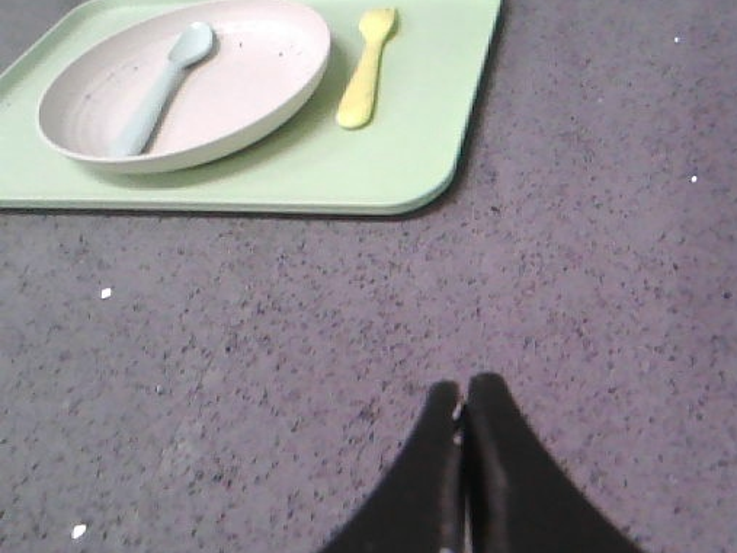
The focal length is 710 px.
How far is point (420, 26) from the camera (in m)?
0.538
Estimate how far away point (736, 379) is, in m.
0.293
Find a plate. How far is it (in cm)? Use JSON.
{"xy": [266, 64], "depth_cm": 52.1}
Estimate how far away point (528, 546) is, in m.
0.069
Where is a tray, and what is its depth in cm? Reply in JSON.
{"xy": [388, 166], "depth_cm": 42.3}
